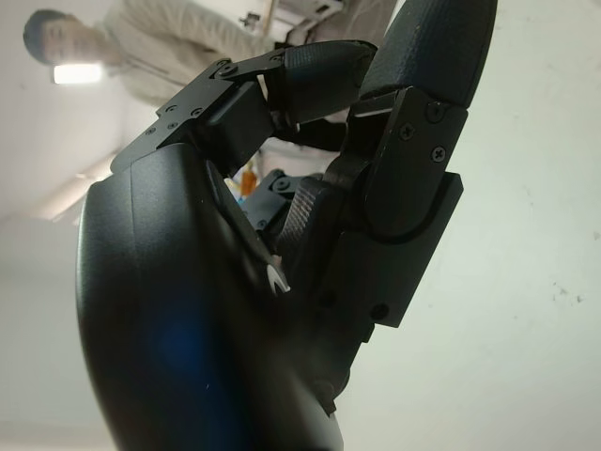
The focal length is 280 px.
(1) does the spot at pixel x=577, y=287 sit closer to the lens than the spot at pixel x=520, y=290 does
(1) Yes (2) No
Solution: 1
(2) Looking at this photo, is the spot at pixel x=582, y=164 farther from the camera than the spot at pixel x=515, y=277?
(1) No (2) Yes
Solution: 1
(3) So how far away from us is the spot at pixel x=496, y=211 in this picture?
(1) 302 mm (2) 509 mm (3) 106 mm (4) 179 mm
Solution: 4
